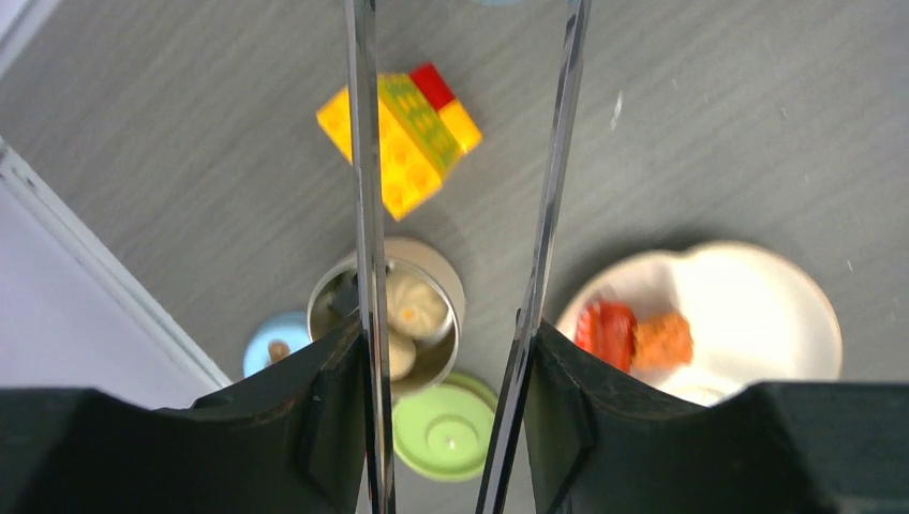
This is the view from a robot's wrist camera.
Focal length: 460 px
Which half of the photo, left or right, would you crop off to get rid of the part of the cream plate at column 756, row 307? Return JSON. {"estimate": "right"}
To find the blue lid at column 285, row 327 in a copy of this photo flipped top-to-bottom, should you look on the left or right? Return JSON. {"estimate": "left"}
